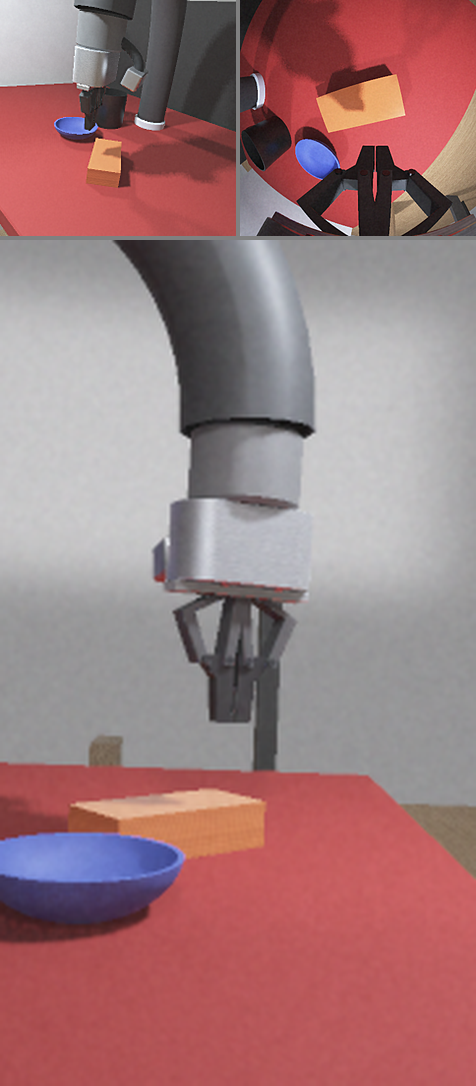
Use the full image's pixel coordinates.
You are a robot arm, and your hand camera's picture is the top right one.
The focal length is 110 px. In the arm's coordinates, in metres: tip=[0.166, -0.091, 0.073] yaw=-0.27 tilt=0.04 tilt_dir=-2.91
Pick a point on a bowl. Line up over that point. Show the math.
Bowl: at (316, 157)
Where the gripper would land: (377, 121)
Offset right in the image: about -0.124 m
Offset up in the image: about -0.082 m
Image right, in the arm's axes = (cos(yaw), sin(yaw)) = (cos(-0.27), sin(-0.27)) = (0.964, -0.267)
Image up, in the arm's axes = (-sin(yaw), cos(yaw)) = (0.267, 0.964)
Move = offset right * image right + offset up * image up = -0.124 * (0.964, -0.267) + (-0.082) * (0.267, 0.964) = (-0.141, -0.046) m
Goal = tip + move = (0.166, -0.091) + (-0.141, -0.046) = (0.025, -0.137) m
Length of the move = sqrt((-0.141)^2 + (-0.046)^2) = 0.148 m
Lined up before the move (within 0.02 m)? 0.148 >= 0.02, so no
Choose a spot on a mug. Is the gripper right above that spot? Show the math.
Mug: at (266, 141)
Where the gripper would land: (377, 121)
Offset right in the image: about -0.190 m
Offset up in the image: about -0.023 m
Image right, in the arm's axes = (cos(yaw), sin(yaw)) = (cos(-0.27), sin(-0.27)) = (0.964, -0.267)
Image up, in the arm's axes = (-sin(yaw), cos(yaw)) = (0.267, 0.964)
Move = offset right * image right + offset up * image up = -0.190 * (0.964, -0.267) + (-0.023) * (0.267, 0.964) = (-0.189, 0.029) m
Goal = tip + move = (0.166, -0.091) + (-0.189, 0.029) = (-0.023, -0.062) m
Length of the move = sqrt((-0.189)^2 + 0.029^2) = 0.191 m
Lined up (within 0.02 m)? 0.191 >= 0.02, so no
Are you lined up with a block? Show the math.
Block: at (361, 104)
Where the gripper would land: (377, 121)
Offset right in the image: about -0.019 m
Offset up in the image: about 0.031 m
Image right, in the arm's axes = (cos(yaw), sin(yaw)) = (cos(-0.27), sin(-0.27)) = (0.964, -0.267)
Image up, in the arm's axes = (-sin(yaw), cos(yaw)) = (0.267, 0.964)
Move = offset right * image right + offset up * image up = -0.019 * (0.964, -0.267) + 0.031 * (0.267, 0.964) = (-0.010, 0.035) m
Goal = tip + move = (0.166, -0.091) + (-0.010, 0.035) = (0.156, -0.056) m
Length of the move = sqrt((-0.010)^2 + 0.035^2) = 0.036 m
Lined up (within 0.02 m)? 0.036 >= 0.02, so no
